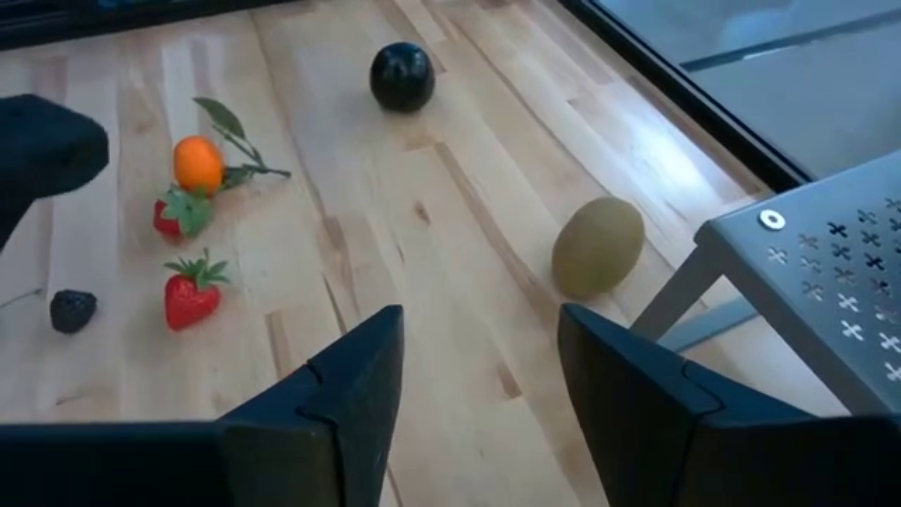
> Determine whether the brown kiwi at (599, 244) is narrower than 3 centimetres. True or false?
False
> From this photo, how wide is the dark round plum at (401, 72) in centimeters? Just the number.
5.5
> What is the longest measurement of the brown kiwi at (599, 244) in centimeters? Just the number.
7.1
